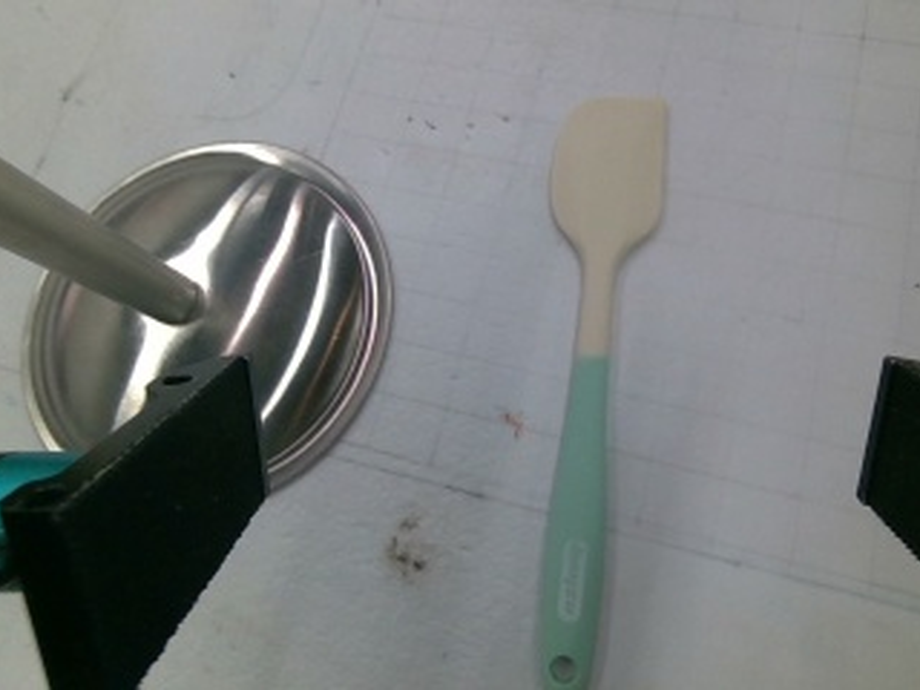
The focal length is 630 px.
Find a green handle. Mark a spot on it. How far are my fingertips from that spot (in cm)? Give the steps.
Where the fingertips would meet: at (554, 385), depth ≈ 11.4 cm
Green handle: at (573, 547), depth ≈ 20.1 cm
Ahead = object depth - fingertip depth = 20.1 - 11.4 = 8.7 cm
Right of the fingertips ≈ 1.4 cm
Down from the fingertips ≈ 5.8 cm
Total distance = √(ahead² + right² + down²) = √(8.7² + 1.4² + 5.8²) = 10.5 cm
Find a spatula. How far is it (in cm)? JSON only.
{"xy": [608, 168], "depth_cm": 23.6}
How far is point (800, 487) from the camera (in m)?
0.199
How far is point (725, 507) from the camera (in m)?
0.200
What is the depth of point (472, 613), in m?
0.201
